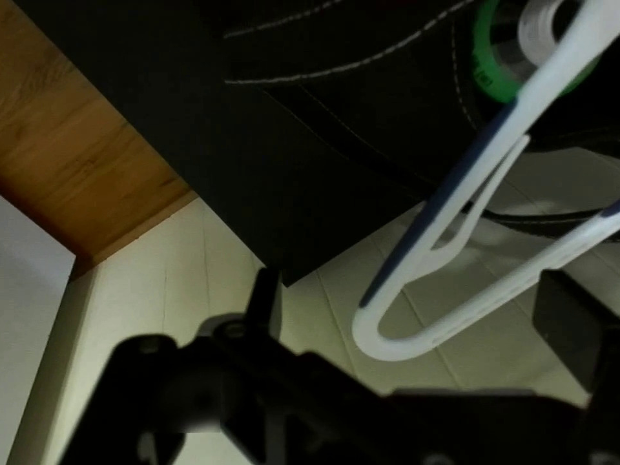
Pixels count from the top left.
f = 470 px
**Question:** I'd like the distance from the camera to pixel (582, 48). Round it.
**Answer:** Around 13 centimeters

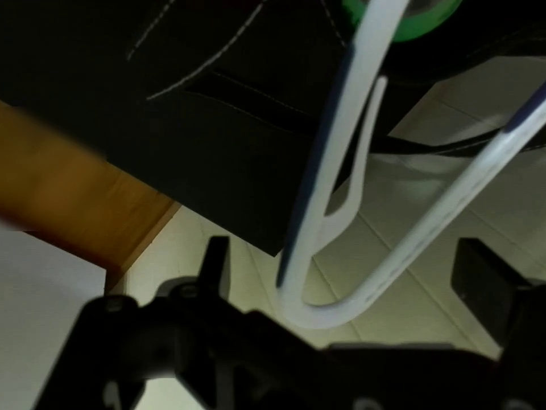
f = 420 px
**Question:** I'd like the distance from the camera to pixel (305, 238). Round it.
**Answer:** Around 14 centimeters

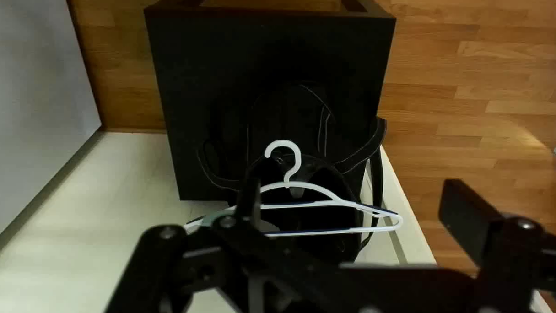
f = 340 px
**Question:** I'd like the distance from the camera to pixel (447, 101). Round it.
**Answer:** Around 133 centimeters

